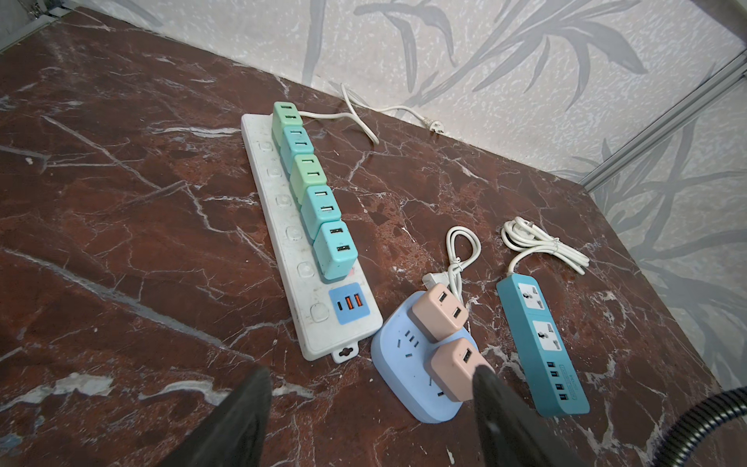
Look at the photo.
- To hold on to the teal power strip @ (558,396) with a single half-width crop, which side should I cut away, right or left?
= left
- Reading across the image the way English is read, which one comes later, the teal power strip @ (558,396) or the teal plug @ (335,251)?
= the teal power strip
- Reading the image line by line, starting at the top like a page of text, which of the teal power strip @ (558,396) or the teal plug @ (335,251) comes later?
= the teal power strip
